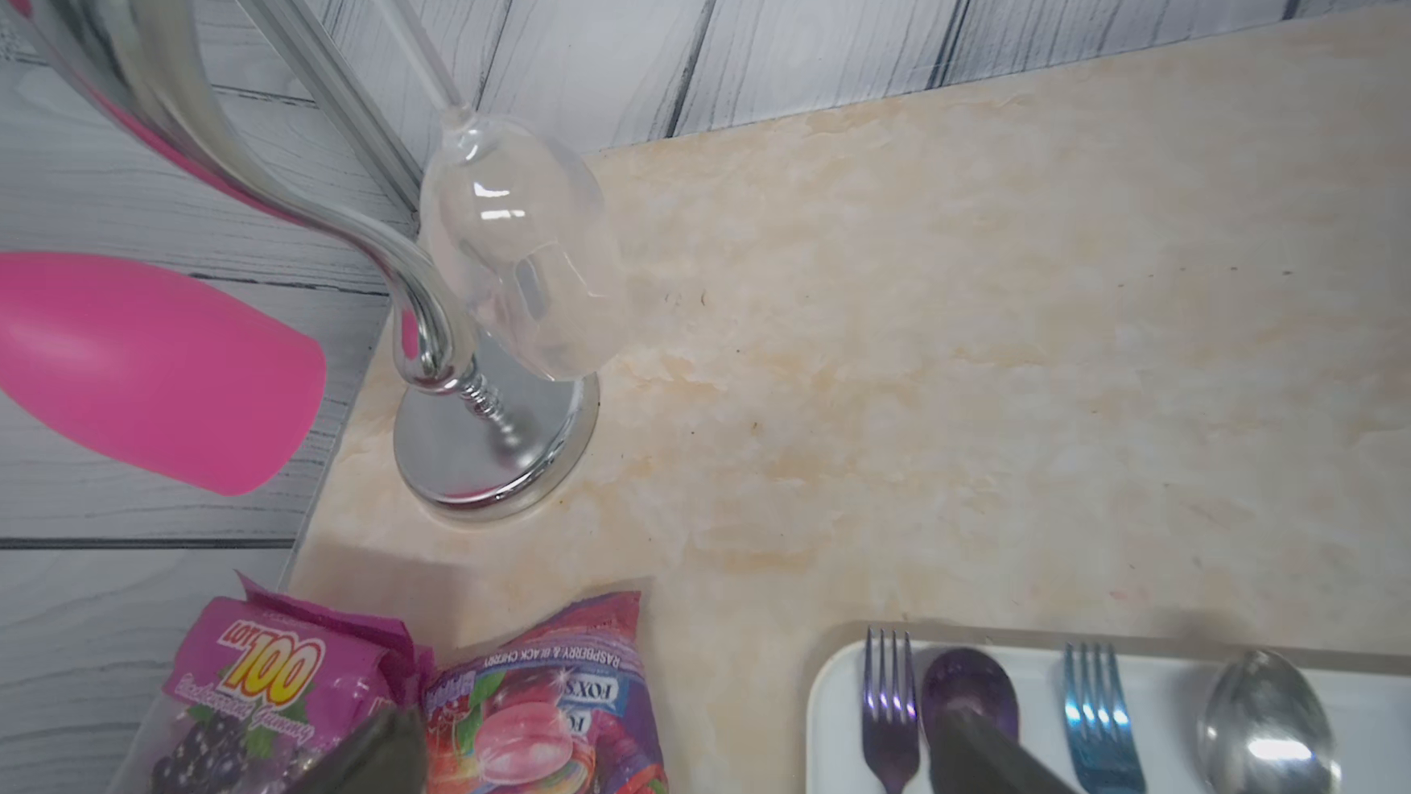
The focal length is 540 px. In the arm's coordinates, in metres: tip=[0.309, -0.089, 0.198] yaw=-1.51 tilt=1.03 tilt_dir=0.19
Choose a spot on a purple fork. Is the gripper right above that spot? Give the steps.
Purple fork: pixel (893, 754)
Spot straight below the gripper: (742, 746)
Error right in the picture ≈ 0.065 m
Error up in the picture ≈ -0.004 m
Picture right, in the arm's axes = (cos(yaw), sin(yaw)) = (cos(-1.51), sin(-1.51)) = (0.061, -0.998)
Picture up, in the arm's axes = (-sin(yaw), cos(yaw)) = (0.998, 0.061)
Move = error right × picture right + error up × picture up = 0.065 × (0.061, -0.998) + (-0.004) × (0.998, 0.061) = (0.000, -0.065) m
Goal = tip + move = (0.309, -0.089) + (0.000, -0.065) = (0.309, -0.154) m
Distance to move = √(0.000² + (-0.065)²) = 0.065 m
Lined up (within 0.02 m)? 0.065 ≥ 0.02, so no
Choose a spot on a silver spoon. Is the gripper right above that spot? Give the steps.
Silver spoon: pixel (1263, 738)
Spot straight below the gripper: (742, 746)
Error right in the picture ≈ 0.190 m
Error up in the picture ≈ -0.001 m
Picture right, in the arm's axes = (cos(yaw), sin(yaw)) = (cos(-1.51), sin(-1.51)) = (0.061, -0.998)
Picture up, in the arm's axes = (-sin(yaw), cos(yaw)) = (0.998, 0.061)
Move = error right × picture right + error up × picture up = 0.190 × (0.061, -0.998) + (-0.001) × (0.998, 0.061) = (0.011, -0.190) m
Goal = tip + move = (0.309, -0.089) + (0.011, -0.190) = (0.320, -0.279) m
Distance to move = √(0.011² + (-0.190)²) = 0.190 m
Lined up (within 0.02 m)? 0.190 ≥ 0.02, so no
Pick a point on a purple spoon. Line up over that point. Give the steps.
Purple spoon: pixel (963, 680)
Spot straight below the gripper: (742, 746)
Error right in the picture ≈ 0.096 m
Error up in the picture ≈ 0.021 m
Picture right, in the arm's axes = (cos(yaw), sin(yaw)) = (cos(-1.51), sin(-1.51)) = (0.061, -0.998)
Picture up, in the arm's axes = (-sin(yaw), cos(yaw)) = (0.998, 0.061)
Move = error right × picture right + error up × picture up = 0.096 × (0.061, -0.998) + 0.021 × (0.998, 0.061) = (0.027, -0.095) m
Goal = tip + move = (0.309, -0.089) + (0.027, -0.095) = (0.336, -0.184) m
Distance to move = √(0.027² + (-0.095)²) = 0.099 m
Lined up before the move (within 0.02 m)? 0.099 ≥ 0.02, so no
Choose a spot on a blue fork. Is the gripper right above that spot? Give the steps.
Blue fork: pixel (1102, 747)
Spot straight below the gripper: (742, 746)
Error right in the picture ≈ 0.145 m
Error up in the picture ≈ -0.003 m
Picture right, in the arm's axes = (cos(yaw), sin(yaw)) = (cos(-1.51), sin(-1.51)) = (0.061, -0.998)
Picture up, in the arm's axes = (-sin(yaw), cos(yaw)) = (0.998, 0.061)
Move = error right × picture right + error up × picture up = 0.145 × (0.061, -0.998) + (-0.003) × (0.998, 0.061) = (0.006, -0.145) m
Goal = tip + move = (0.309, -0.089) + (0.006, -0.145) = (0.315, -0.234) m
Distance to move = √(0.006² + (-0.145)²) = 0.145 m
Lined up (within 0.02 m)? 0.145 ≥ 0.02, so no
